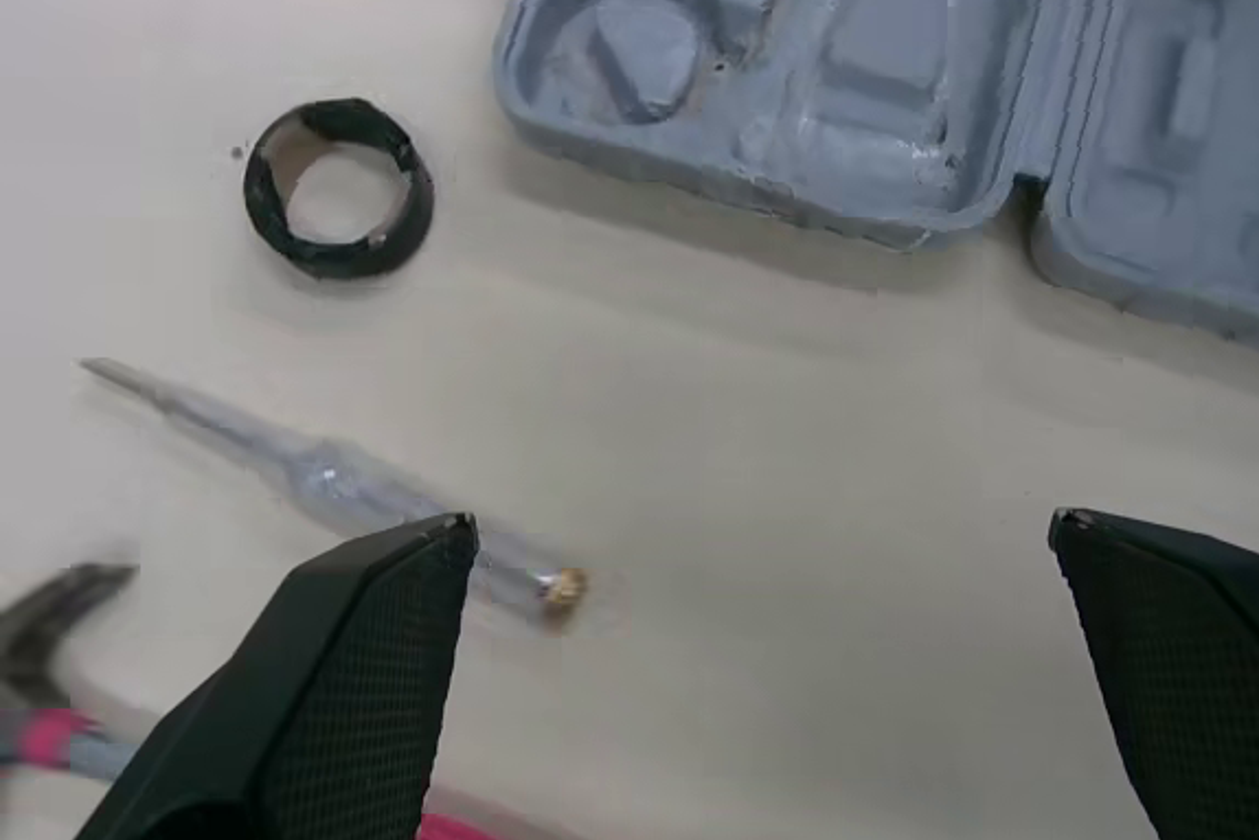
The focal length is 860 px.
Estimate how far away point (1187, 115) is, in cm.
20.6
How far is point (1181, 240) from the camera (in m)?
0.201
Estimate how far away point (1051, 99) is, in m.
0.209
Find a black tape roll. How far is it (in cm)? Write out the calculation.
Position in the image: (314, 128)
Endpoints: (279, 252), (402, 129)
Apparent span = √((402 - 279)² + (252 - 129)²) = 174 px
Actual span ≈ 4.4 cm
Depth = focal length · actual span / apparent span = 860 · 4.4 / 174 = 21.7 cm
